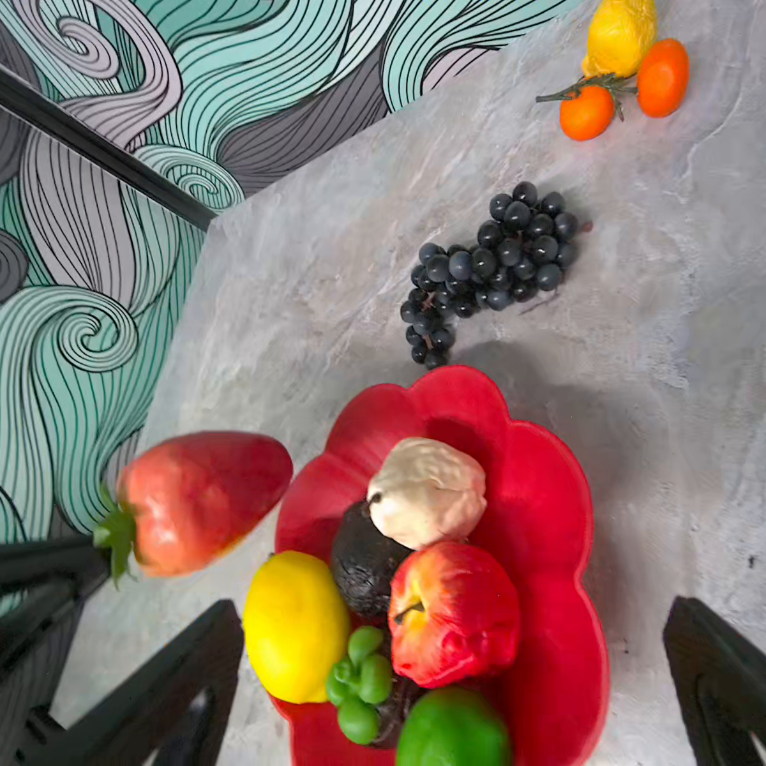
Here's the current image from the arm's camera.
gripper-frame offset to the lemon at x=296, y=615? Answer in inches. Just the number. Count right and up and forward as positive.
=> (-3.7, -6.1, 4.5)
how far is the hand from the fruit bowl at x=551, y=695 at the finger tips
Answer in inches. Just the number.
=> 6.4
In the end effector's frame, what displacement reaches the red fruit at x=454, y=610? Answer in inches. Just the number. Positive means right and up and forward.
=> (0.1, -4.1, 3.2)
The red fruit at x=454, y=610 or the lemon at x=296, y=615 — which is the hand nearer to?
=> red fruit
